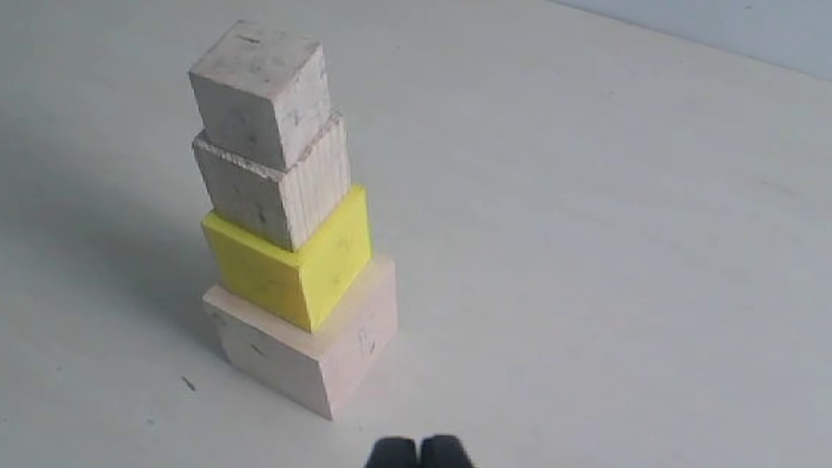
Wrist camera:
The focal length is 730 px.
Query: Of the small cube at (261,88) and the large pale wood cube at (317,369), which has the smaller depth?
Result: small cube
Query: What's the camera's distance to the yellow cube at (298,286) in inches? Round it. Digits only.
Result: 14
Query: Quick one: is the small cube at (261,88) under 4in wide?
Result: yes
